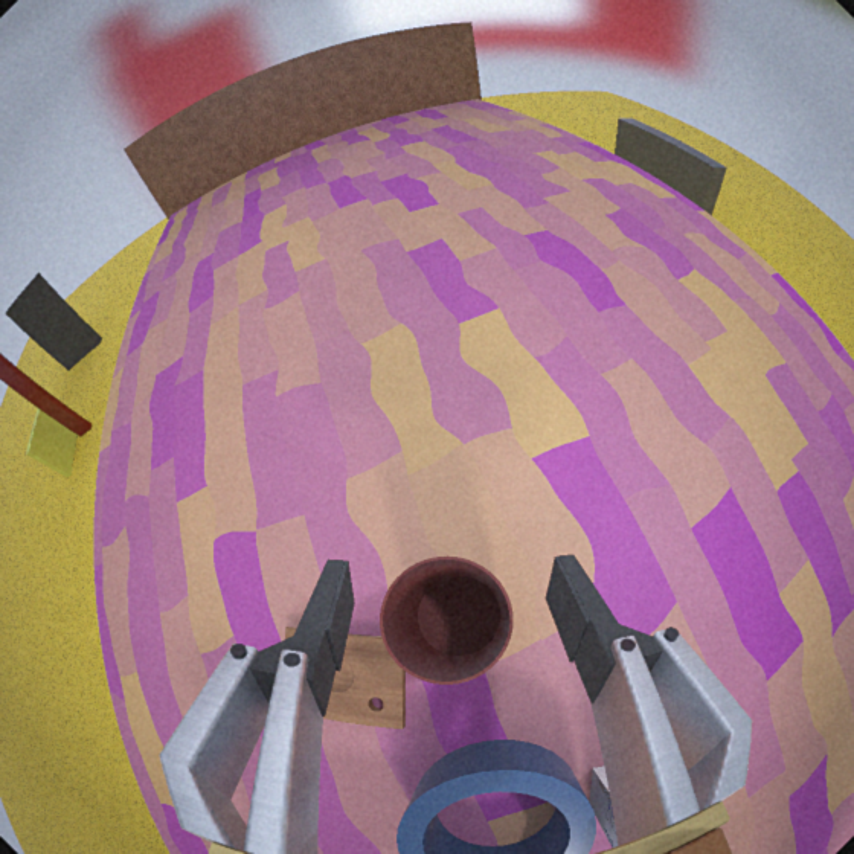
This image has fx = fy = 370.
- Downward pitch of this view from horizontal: 61°
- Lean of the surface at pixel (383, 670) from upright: 90°
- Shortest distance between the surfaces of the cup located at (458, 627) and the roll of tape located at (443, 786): 5.8 centimetres
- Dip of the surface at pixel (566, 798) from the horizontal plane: 0°
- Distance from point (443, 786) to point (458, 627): 9.6 centimetres
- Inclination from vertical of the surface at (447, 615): 90°
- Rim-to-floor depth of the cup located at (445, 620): 7.1 centimetres
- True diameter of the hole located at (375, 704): 1.0 centimetres
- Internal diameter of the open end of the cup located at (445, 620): 5.3 centimetres
